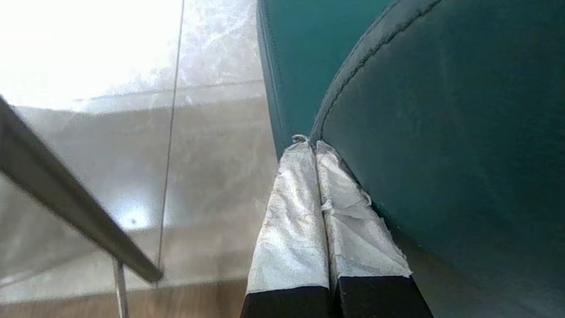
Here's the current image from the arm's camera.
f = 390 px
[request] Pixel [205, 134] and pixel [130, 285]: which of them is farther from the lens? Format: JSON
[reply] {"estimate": "pixel [205, 134]"}
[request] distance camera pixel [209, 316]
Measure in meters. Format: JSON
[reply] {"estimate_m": 0.758}
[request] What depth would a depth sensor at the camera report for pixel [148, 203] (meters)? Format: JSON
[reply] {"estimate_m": 0.909}
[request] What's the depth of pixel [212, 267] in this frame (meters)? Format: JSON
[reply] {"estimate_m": 0.816}
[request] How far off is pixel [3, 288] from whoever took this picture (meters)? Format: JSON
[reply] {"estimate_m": 0.792}
